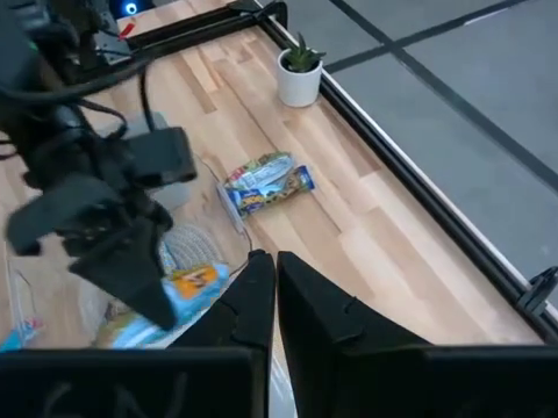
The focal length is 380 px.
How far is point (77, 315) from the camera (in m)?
0.493
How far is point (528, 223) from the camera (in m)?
1.452
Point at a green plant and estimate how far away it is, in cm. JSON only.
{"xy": [302, 58], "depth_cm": 62.6}
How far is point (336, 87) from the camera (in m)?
0.683
